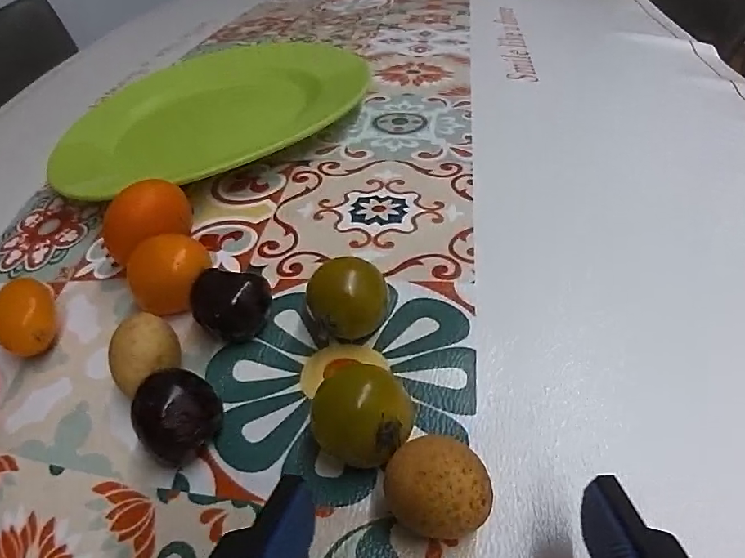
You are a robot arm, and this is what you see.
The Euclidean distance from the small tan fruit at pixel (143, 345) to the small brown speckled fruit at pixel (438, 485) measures 10.1 cm.
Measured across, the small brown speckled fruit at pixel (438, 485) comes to 2.6 cm.
